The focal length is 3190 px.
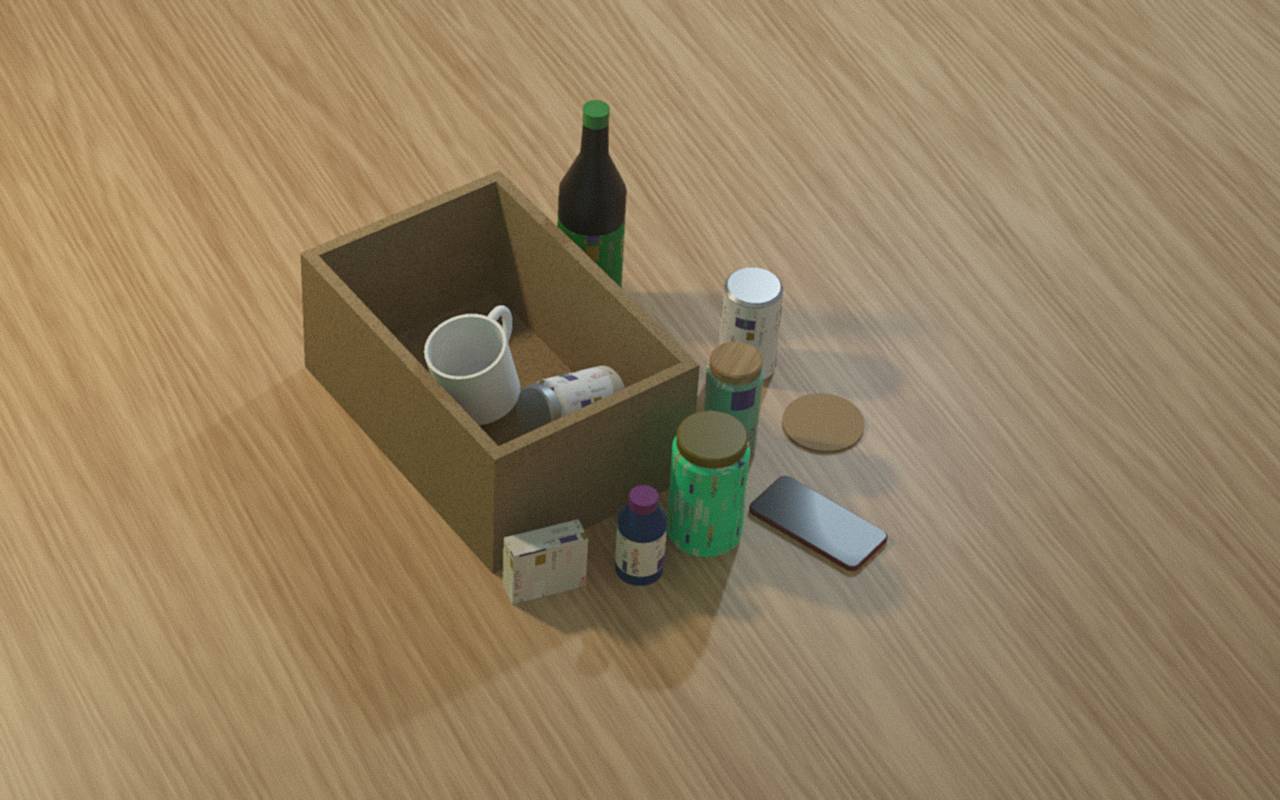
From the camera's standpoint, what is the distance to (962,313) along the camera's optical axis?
145.68 inches

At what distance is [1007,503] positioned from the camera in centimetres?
348.0

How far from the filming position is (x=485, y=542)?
3355 mm

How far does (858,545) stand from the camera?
3413 millimetres

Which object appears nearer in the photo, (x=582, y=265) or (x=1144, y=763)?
(x=1144, y=763)

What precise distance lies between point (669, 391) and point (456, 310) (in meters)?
0.39

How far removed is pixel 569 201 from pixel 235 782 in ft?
2.53

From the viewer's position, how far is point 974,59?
404.9 cm

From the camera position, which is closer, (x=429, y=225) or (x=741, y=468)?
(x=741, y=468)

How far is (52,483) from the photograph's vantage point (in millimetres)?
3438

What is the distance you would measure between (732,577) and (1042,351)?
51.8 cm

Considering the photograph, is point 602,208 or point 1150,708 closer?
point 1150,708

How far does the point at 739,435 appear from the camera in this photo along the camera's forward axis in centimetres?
332.6

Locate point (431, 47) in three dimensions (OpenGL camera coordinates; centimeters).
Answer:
(-26.2, 44.3, -401.7)

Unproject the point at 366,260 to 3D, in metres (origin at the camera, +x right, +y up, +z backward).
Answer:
(-0.301, 0.154, -3.520)

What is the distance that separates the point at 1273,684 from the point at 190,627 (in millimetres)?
1122

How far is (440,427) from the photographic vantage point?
3336 mm

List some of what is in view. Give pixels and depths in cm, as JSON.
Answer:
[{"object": "mug", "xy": [475, 364], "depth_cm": 342.3}, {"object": "bottle", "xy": [641, 538], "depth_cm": 331.7}]
